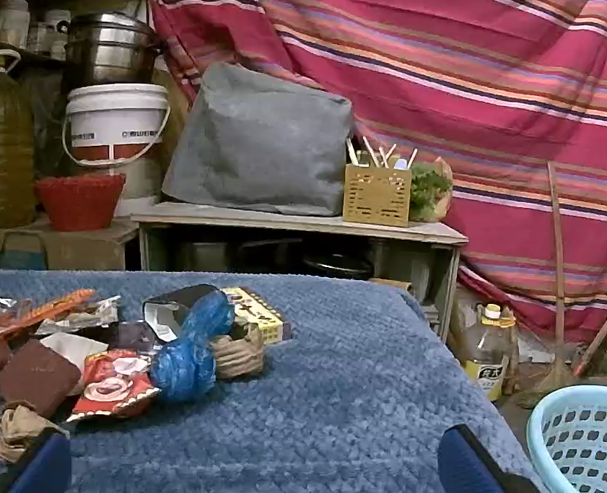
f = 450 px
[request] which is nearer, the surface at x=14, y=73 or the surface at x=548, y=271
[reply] surface at x=14, y=73
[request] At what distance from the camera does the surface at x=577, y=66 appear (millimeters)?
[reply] 1237
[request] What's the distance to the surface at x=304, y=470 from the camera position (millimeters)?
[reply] 262
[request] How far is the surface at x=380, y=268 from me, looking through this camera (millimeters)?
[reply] 1121
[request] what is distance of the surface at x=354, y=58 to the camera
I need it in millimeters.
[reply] 1244
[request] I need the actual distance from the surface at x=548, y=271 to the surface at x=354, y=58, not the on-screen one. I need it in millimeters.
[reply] 948
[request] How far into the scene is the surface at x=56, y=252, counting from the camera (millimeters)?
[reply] 859
